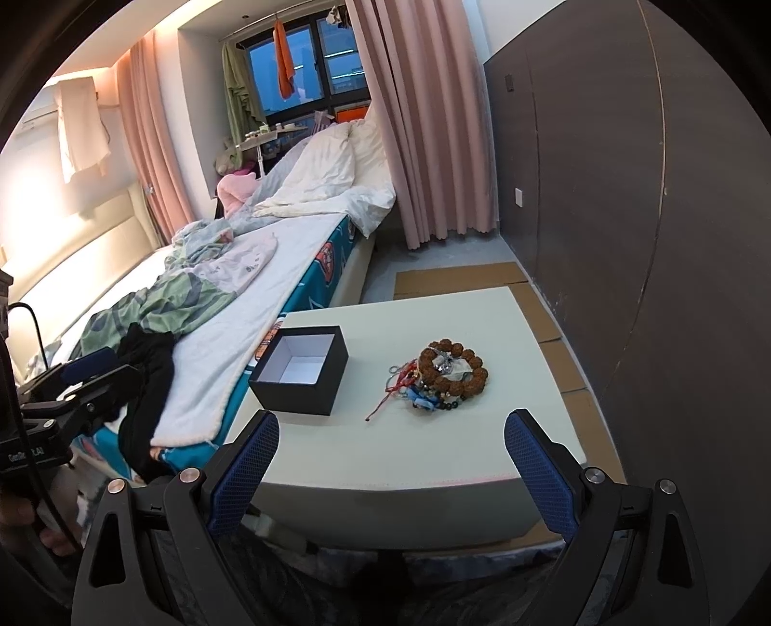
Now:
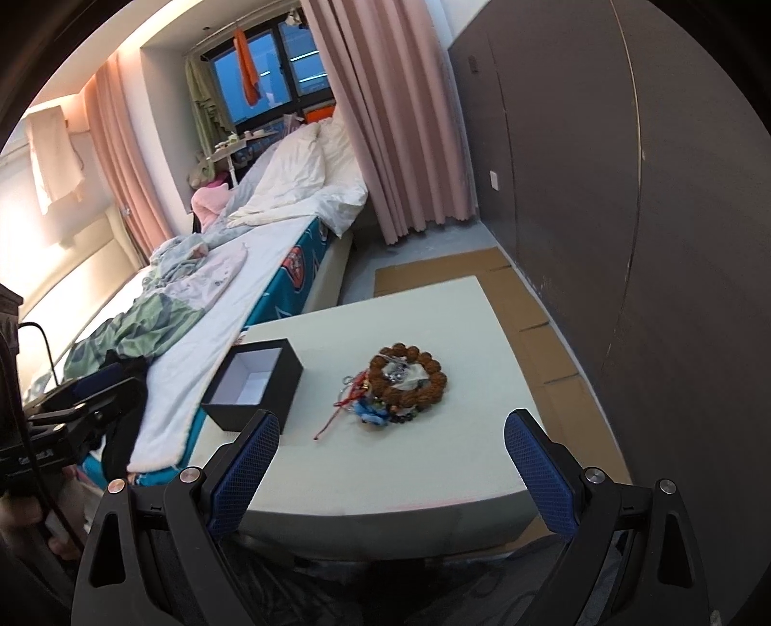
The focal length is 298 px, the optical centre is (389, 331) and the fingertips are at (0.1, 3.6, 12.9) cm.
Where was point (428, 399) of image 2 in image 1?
[473, 390]
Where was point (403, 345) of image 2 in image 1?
[449, 341]
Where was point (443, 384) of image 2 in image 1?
[484, 378]
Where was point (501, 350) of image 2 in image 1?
[533, 354]
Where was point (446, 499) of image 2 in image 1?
[486, 476]
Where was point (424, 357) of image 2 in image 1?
[467, 353]
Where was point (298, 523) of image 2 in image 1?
[337, 498]
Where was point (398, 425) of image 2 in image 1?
[444, 411]
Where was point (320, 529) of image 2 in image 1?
[359, 507]
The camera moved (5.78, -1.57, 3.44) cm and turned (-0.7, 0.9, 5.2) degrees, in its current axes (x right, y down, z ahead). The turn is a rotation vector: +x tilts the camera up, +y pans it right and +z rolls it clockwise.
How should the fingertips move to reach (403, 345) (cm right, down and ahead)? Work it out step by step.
Match in image 1: (449, 341)
Lens distortion: small
Corrected for the turn = (449, 341) rotated by (0.7, -0.9, -5.2) degrees = (445, 332)
Shift in x = 445 - 403 = 42 px
Pixels from centre = 445 - 389 = 56 px
Depth = (focal length * move right - pixels from centre * move ahead) / shift = (298 * 5.78 - 56 * 3.44) / 42 = (1722.44 - 192.64) / 42 = 1529.8 / 42 = 36.4 cm
Right of the camera = (x - centre x) * depth / focal length = (403 - 389) * 36.4 / 298 = 1.7 cm
Down from the camera = (y - centre y) * depth / focal length = (345 - 331) * 36.4 / 298 = 1.7 cm
From the fingertips = (right, down, depth) - fingertips = (1.7, 1.7, 36.4) - (0.1, 3.6, 12.9) = (1.6, -1.9, 23.5) cm
Between the fingers? no
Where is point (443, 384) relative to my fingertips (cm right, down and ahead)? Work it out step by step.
Match in image 1: (484, 378)
Lens distortion: too large to triangulate
Estimated depth ~ 31.9 cm
Right of the camera ~ 5.8 cm
Down from the camera ~ 5.9 cm
From the fingertips = (right, down, depth) - fingertips = (5.8, 5.9, 31.9) - (0.1, 3.6, 12.9) = (5.7, 2.3, 19.0) cm
Between the fingers? no
